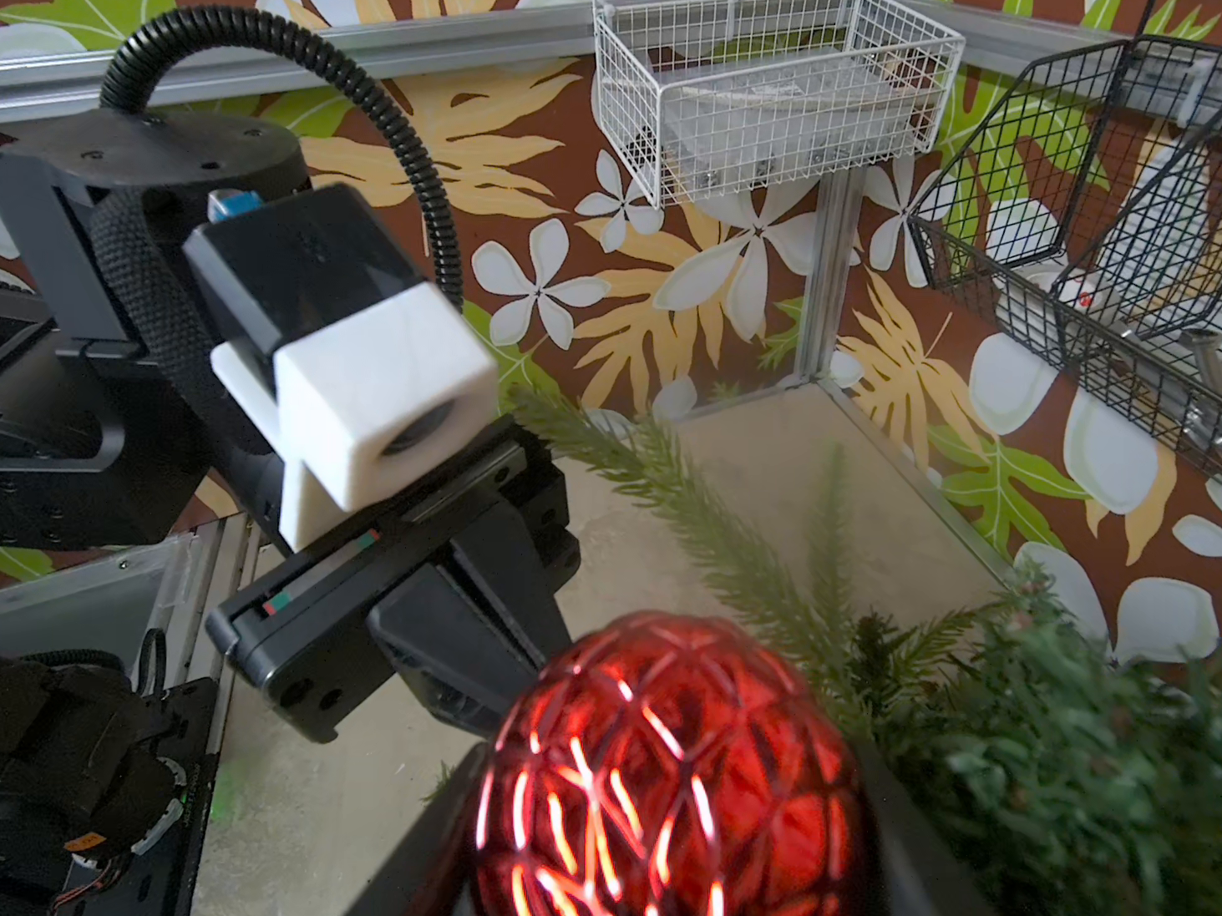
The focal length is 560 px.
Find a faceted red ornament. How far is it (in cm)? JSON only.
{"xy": [667, 809], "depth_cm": 6.2}
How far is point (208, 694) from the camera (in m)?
0.49
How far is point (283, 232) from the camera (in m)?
0.10
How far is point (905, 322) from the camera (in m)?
0.64
